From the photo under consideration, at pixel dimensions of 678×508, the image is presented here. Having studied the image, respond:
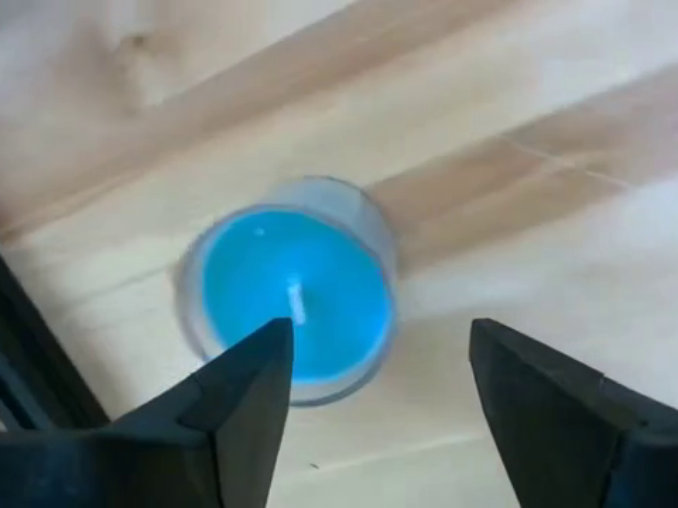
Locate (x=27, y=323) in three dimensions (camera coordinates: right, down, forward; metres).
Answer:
(-0.108, 0.024, 0.158)

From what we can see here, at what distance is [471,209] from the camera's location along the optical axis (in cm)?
13.0

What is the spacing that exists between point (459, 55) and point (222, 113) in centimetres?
6.6

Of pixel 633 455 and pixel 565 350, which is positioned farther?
pixel 565 350

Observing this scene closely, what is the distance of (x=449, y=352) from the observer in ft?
0.482

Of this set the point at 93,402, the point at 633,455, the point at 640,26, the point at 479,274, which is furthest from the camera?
the point at 93,402

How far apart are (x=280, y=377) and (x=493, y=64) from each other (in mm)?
93

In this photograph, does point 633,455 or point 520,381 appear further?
point 520,381

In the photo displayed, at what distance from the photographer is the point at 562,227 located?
12.9 centimetres

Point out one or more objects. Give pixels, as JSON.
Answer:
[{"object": "blue candle", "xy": [293, 298]}]

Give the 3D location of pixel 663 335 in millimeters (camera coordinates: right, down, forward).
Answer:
(97, 24, 135)

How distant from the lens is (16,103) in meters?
0.137

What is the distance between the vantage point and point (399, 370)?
15.2 cm

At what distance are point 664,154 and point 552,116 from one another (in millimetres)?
31

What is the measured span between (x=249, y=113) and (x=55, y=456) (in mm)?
110

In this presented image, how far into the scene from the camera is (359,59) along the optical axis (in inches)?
4.76

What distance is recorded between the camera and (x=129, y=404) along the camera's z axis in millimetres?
172

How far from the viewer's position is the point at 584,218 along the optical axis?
0.127 m
